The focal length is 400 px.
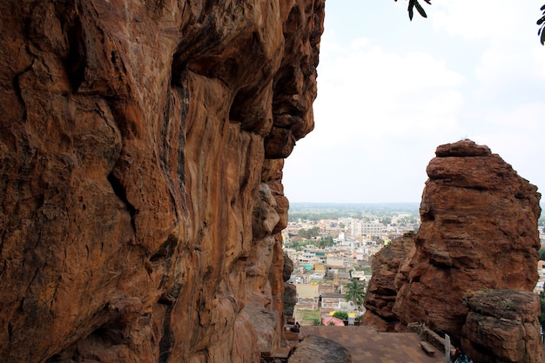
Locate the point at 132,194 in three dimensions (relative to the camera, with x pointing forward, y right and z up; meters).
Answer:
(5.11, -1.77, -0.17)

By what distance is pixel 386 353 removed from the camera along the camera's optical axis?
18594mm

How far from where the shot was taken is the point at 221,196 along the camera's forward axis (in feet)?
31.8

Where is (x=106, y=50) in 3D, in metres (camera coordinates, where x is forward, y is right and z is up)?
(4.37, -1.79, 1.42)

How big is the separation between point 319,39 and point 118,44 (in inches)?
520

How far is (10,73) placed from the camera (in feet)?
12.1

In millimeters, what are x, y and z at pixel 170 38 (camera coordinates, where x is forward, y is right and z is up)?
(5574, -1411, 1969)

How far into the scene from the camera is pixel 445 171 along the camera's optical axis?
23.7 metres

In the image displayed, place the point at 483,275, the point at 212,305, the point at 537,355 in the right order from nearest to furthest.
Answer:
the point at 212,305 → the point at 537,355 → the point at 483,275

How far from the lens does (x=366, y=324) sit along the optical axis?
31.6 meters

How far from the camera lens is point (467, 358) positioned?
1912 centimetres

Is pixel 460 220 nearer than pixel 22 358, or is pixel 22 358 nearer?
pixel 22 358

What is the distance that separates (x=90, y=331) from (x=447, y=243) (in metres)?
22.2

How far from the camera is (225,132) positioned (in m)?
9.54

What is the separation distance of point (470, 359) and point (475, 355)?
0.33 m

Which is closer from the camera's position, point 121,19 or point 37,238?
point 37,238

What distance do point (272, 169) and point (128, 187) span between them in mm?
13903

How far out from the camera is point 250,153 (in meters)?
12.4

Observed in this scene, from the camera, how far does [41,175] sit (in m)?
3.92

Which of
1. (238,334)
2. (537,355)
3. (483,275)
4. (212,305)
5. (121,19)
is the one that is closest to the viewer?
(121,19)

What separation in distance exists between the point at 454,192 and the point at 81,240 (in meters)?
23.1

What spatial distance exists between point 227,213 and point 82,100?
6299mm

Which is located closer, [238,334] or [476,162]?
[238,334]
